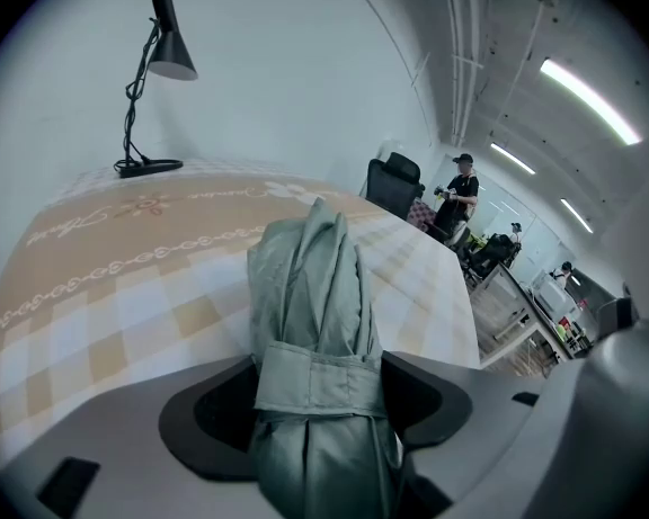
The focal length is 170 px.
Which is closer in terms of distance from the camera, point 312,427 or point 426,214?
point 312,427

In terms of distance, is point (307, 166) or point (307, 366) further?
point (307, 166)

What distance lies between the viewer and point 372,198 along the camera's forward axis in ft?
4.405

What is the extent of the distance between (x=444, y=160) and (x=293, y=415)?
17.839 ft

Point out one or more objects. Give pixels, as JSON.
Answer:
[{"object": "umbrella", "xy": [317, 350]}]

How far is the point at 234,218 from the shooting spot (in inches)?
9.58

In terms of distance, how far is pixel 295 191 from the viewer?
1.518 ft

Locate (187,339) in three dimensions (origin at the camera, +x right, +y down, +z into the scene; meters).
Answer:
(-0.096, 0.055, 0.093)

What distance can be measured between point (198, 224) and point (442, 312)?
37.5 cm

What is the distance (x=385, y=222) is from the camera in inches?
20.27

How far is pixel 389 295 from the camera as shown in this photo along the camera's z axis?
0.697 feet

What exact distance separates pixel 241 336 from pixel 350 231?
0.286 m

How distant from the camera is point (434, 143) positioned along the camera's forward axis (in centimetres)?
303.0

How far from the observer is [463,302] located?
273 millimetres

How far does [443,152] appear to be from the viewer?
3492mm

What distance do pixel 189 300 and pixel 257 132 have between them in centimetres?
98.3

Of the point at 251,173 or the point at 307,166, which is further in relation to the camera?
the point at 307,166

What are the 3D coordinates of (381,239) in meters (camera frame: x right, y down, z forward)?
(0.128, -0.046, 0.373)
